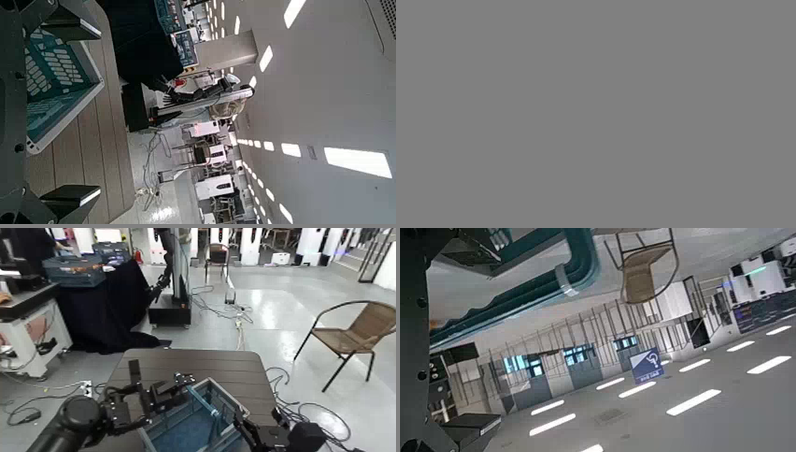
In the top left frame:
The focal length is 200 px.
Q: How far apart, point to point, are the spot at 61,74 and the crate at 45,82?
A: Around 37 mm
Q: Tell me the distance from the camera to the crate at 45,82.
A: Around 376 mm
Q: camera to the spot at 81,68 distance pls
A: Around 365 mm
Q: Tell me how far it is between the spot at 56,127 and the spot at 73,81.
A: Around 152 mm
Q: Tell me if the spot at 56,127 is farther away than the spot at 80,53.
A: No
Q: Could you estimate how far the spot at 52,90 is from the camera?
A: Around 388 mm
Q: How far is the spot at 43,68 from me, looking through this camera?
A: Around 360 mm
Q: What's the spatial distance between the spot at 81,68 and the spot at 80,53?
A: Around 29 mm
